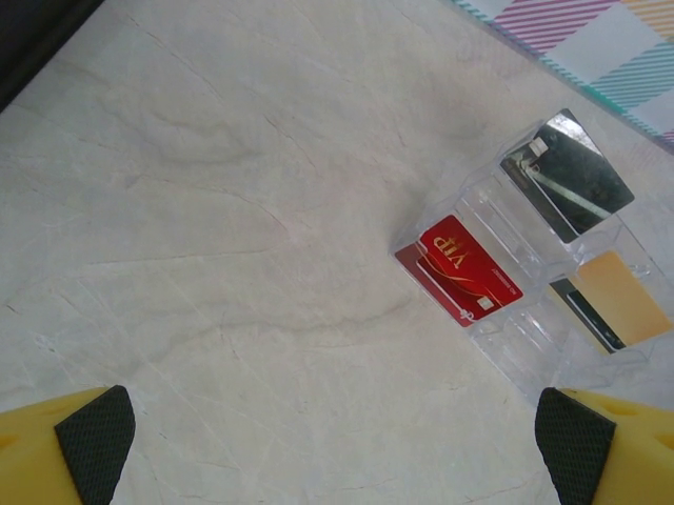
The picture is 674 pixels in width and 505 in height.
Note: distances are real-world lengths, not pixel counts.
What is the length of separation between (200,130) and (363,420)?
219mm

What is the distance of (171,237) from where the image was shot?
24.3cm

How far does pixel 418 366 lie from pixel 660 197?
475 millimetres

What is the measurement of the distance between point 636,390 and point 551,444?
0.447 m

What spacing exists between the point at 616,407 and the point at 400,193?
26.8 cm

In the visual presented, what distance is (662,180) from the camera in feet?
1.844

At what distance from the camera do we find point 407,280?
318 mm

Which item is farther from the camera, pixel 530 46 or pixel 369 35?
pixel 530 46

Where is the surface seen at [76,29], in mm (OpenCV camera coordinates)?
(-150, -132, 242)

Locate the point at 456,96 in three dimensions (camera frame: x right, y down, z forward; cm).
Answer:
(12.0, -15.1, 39.3)

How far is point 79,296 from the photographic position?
0.706 feet

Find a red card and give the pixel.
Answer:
(463, 269)

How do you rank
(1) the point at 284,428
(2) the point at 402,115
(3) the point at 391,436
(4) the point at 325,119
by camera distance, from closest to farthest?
(1) the point at 284,428, (3) the point at 391,436, (4) the point at 325,119, (2) the point at 402,115

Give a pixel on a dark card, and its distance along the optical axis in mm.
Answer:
(569, 174), 284 mm

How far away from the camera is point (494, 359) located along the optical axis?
34.2 cm

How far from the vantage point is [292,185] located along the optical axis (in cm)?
28.9

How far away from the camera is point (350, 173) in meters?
0.315

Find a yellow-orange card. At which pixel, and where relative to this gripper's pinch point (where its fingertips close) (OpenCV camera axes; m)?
[621,305], offset (0.222, 0.005, 0.221)

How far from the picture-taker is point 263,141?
286mm

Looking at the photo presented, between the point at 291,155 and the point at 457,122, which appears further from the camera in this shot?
the point at 457,122
